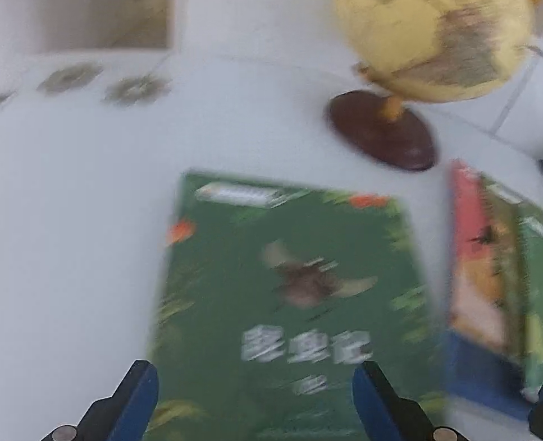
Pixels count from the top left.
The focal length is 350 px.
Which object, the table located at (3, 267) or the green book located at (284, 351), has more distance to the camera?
The table is further away.
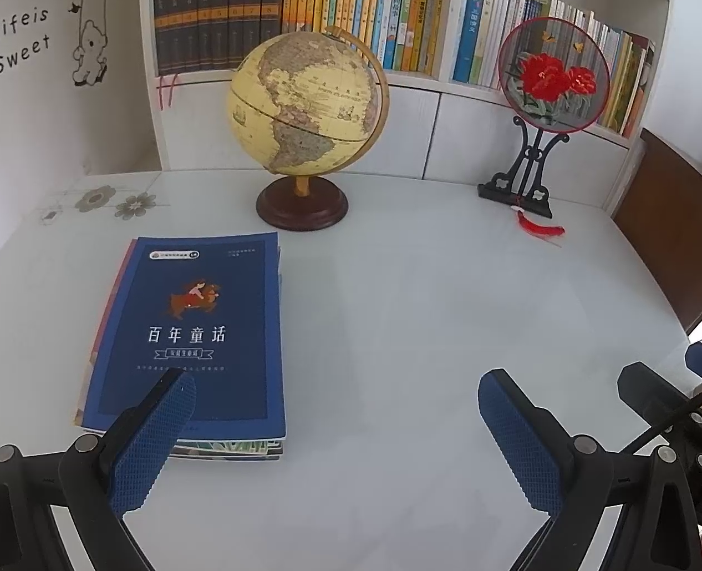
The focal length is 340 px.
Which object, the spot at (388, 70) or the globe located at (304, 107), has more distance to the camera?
The spot at (388, 70) is further away.
